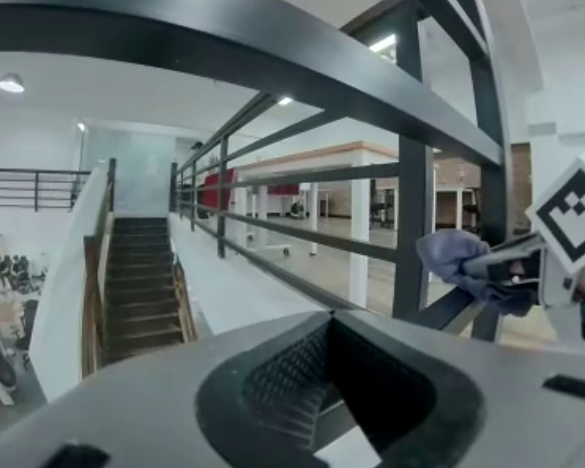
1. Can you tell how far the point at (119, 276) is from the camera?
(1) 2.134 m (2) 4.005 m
2
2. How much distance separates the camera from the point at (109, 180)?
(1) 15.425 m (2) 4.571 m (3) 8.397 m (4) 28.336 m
2
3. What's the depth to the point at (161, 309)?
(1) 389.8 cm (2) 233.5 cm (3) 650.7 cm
1
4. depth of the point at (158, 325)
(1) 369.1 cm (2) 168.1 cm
1
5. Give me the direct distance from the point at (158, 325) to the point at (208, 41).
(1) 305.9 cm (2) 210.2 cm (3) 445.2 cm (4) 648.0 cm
3
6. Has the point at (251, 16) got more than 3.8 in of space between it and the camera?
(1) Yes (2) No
1
